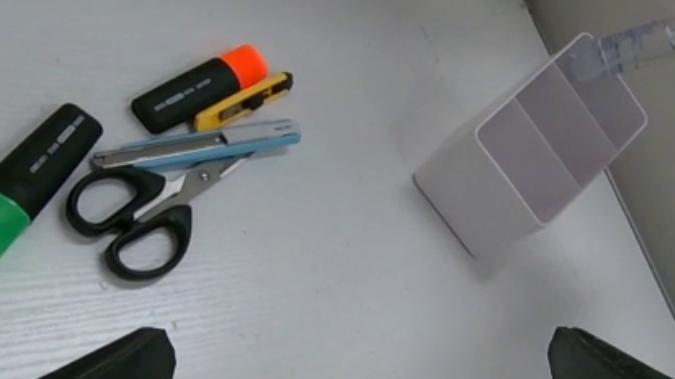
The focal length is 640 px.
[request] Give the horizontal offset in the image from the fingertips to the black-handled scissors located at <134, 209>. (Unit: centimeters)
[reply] 13 centimeters to the left.
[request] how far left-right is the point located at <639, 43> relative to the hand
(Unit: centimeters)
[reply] 21 centimeters to the right or so.
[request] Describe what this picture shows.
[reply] Two highlighters, two utility knives, a pair of scissors and a pale desk organizer are on a white surface, with two dark gripper fingers at the bottom edge.
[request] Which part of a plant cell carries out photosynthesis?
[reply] The chloroplast
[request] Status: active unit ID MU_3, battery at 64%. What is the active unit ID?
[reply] The active unit ID is MU_3.
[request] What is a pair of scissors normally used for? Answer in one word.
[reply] Cutting
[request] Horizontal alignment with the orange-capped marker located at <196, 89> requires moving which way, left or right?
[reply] Going by the photo, left.
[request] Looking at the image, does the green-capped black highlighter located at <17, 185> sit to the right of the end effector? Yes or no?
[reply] No.
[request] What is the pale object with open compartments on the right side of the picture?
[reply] It is a desk organizer.
